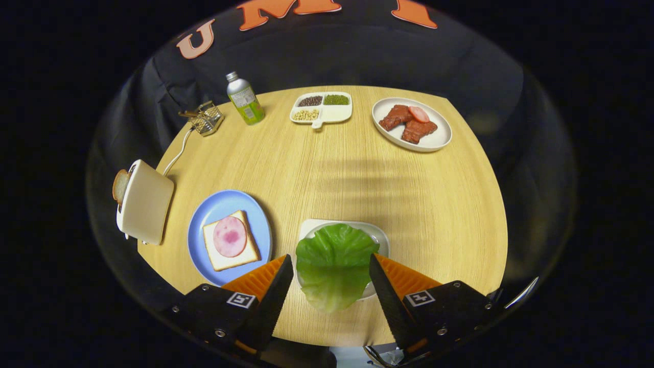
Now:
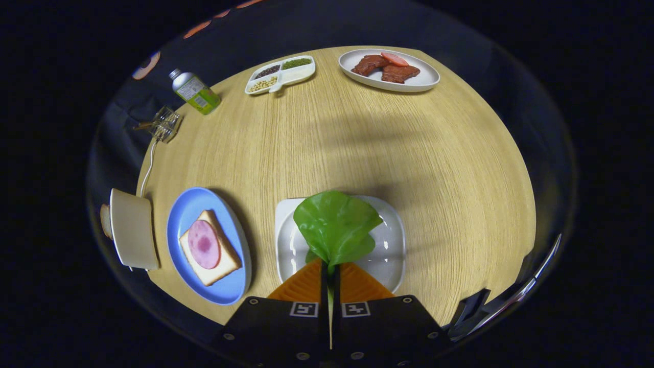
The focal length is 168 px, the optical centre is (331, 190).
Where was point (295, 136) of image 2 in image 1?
[325, 172]
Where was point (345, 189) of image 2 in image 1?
[353, 221]
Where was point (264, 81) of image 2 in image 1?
[307, 111]
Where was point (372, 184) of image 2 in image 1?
[373, 221]
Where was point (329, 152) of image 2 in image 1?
[348, 190]
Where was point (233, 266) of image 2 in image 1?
[253, 258]
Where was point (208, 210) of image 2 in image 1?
[242, 211]
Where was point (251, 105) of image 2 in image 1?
[292, 132]
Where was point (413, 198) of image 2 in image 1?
[398, 234]
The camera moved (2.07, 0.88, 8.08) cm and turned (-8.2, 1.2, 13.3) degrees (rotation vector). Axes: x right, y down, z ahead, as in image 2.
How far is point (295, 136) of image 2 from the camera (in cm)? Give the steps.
Match in image 1: (325, 172)
Lens distortion: too large to triangulate
Depth ≈ 22.2 cm
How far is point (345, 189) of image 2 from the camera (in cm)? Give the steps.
Match in image 1: (353, 221)
Lens distortion: small
With the camera's turn undone = (353, 221) rotated by (8.2, -1.2, -13.3) degrees = (353, 191)
Disparity in x = 353 - 345 = 8 px, too small to triangulate
Depth ≈ 19.3 cm
